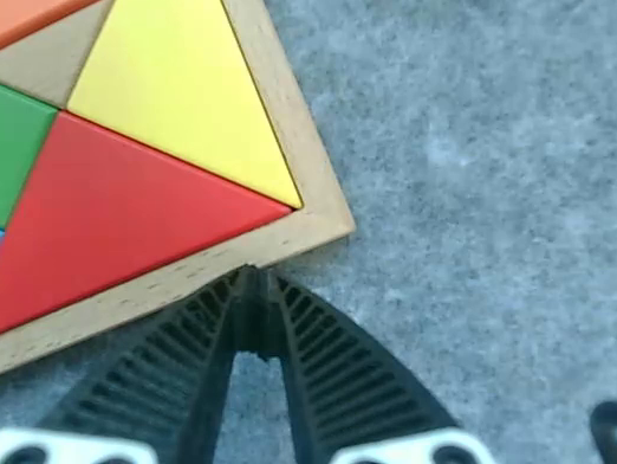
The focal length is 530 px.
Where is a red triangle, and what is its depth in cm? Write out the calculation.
Position in the image: (109, 208)
Opposite edges: (58, 117), (124, 279)
Size in the image = √((124 - 58)² + (279 - 117)²) = 175 px
True size ≈ 4.6 cm
Distance from the camera = focal length × true size / size in the image = 530 × 4.6 / 175 = 13.9 cm
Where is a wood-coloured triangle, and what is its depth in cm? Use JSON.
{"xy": [40, 64], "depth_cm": 14.4}
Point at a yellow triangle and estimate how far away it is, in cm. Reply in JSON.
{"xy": [164, 78], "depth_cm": 13.9}
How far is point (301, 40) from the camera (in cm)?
14.3
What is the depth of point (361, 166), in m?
0.137
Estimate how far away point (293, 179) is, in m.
0.132
